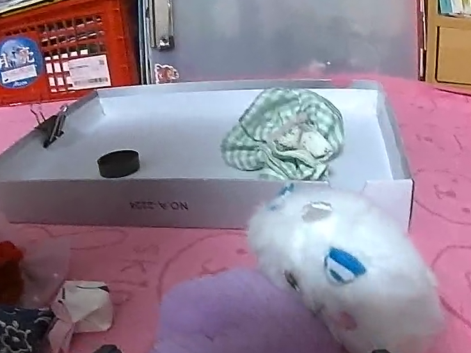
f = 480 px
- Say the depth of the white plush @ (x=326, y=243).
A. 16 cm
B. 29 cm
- A. 16 cm
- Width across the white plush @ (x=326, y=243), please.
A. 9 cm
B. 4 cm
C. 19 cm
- B. 4 cm
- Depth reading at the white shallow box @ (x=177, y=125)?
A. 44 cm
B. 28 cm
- A. 44 cm
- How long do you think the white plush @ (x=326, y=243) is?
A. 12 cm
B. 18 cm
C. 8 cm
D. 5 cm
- C. 8 cm
